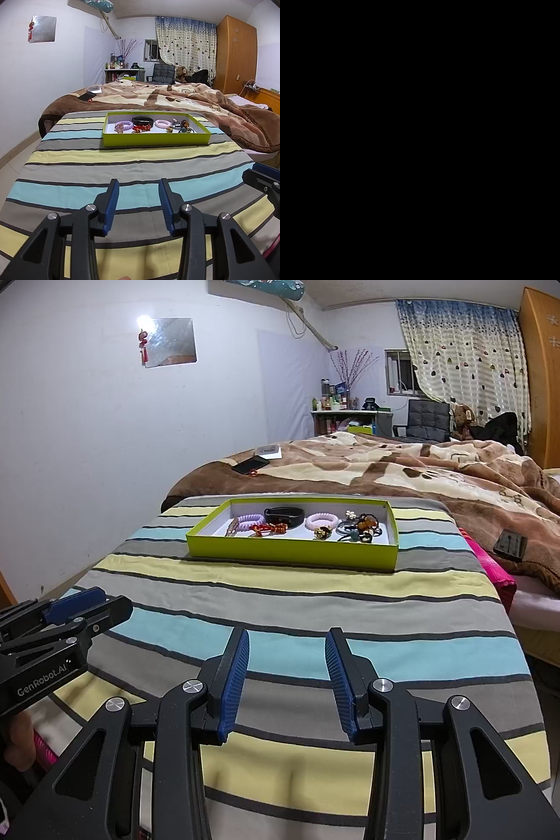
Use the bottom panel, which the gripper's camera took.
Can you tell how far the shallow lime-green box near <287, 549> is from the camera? It's about 315 mm away.
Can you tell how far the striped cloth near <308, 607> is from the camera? It's about 253 mm away.
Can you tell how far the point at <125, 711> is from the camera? It's about 61 mm away.
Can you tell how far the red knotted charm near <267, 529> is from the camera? It's about 398 mm away.
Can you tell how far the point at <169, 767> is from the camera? It's about 44 mm away.
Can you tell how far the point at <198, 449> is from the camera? It's about 1689 mm away.
